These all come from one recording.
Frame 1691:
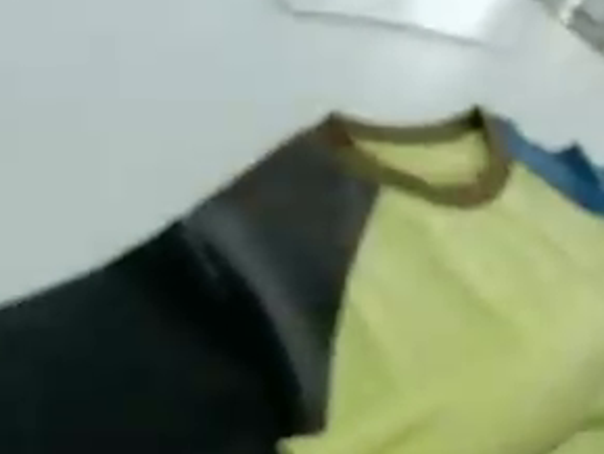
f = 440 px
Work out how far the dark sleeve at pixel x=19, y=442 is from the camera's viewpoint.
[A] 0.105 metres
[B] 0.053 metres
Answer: [A]
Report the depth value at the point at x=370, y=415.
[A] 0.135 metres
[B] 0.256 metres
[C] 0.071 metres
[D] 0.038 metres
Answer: [A]
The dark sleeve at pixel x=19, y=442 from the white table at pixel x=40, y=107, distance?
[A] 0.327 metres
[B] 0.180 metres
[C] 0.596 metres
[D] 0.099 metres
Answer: [B]
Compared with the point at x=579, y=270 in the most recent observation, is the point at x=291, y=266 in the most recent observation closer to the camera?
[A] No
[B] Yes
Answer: [B]
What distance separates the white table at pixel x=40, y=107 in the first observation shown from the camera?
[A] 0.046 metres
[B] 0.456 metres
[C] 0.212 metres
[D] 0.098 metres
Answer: [C]
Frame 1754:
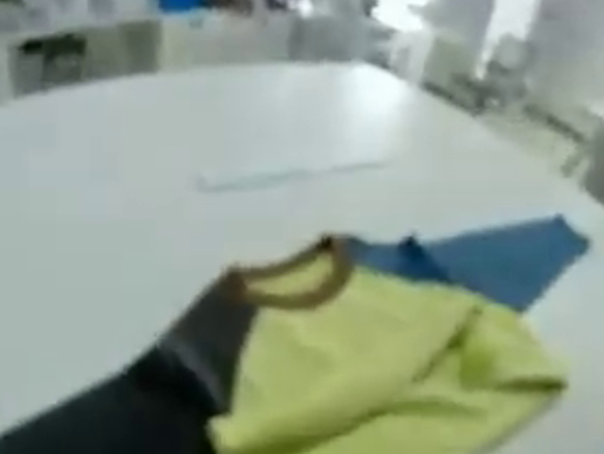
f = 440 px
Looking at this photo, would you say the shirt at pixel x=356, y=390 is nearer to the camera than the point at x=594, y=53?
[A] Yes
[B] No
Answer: [A]
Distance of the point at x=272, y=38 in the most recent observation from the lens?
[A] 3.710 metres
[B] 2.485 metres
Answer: [B]
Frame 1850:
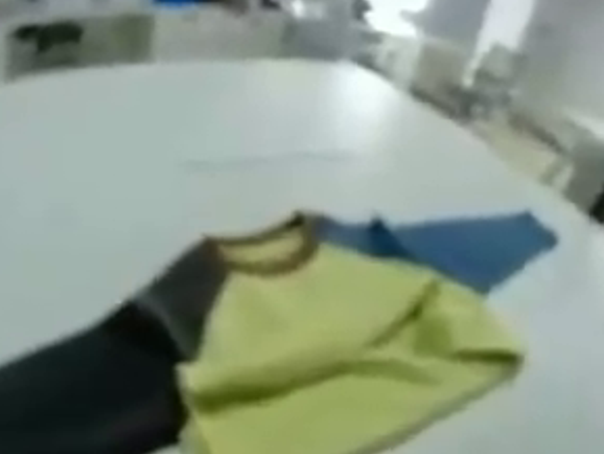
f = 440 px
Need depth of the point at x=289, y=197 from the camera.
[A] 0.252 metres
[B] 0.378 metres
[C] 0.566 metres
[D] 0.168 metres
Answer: [C]
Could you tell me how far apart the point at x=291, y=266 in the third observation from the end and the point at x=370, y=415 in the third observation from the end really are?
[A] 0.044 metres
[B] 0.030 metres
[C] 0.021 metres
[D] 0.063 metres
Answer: [D]
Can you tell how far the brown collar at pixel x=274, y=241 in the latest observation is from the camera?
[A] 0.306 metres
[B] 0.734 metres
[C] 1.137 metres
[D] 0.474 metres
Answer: [D]
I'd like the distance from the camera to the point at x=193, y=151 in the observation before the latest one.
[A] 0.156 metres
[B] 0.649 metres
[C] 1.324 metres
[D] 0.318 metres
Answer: [B]
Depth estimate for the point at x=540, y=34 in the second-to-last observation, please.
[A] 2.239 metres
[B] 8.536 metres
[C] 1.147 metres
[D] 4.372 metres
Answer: [D]
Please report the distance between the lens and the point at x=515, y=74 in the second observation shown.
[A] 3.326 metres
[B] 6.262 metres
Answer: [A]
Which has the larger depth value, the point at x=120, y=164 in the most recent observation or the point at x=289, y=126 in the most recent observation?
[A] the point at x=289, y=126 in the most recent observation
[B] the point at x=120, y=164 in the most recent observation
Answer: [A]
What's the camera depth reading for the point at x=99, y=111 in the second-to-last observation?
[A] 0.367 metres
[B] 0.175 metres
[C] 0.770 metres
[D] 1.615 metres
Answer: [C]
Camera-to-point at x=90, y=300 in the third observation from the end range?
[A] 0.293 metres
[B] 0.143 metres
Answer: [B]
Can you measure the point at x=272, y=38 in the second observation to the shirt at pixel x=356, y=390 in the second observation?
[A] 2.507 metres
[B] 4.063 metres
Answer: [A]
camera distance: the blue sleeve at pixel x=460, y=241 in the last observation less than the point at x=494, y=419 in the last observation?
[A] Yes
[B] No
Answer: [B]
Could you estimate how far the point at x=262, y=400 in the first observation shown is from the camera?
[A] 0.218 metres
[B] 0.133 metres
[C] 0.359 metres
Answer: [B]
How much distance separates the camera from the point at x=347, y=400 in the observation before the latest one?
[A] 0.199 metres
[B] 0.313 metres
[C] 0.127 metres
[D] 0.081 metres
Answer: [B]
